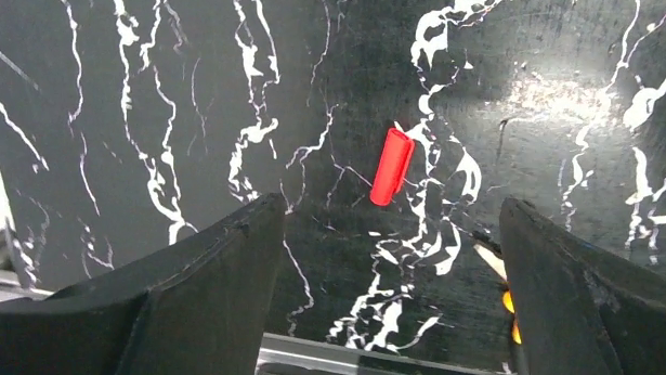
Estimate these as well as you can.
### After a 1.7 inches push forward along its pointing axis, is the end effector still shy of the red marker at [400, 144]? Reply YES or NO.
YES.

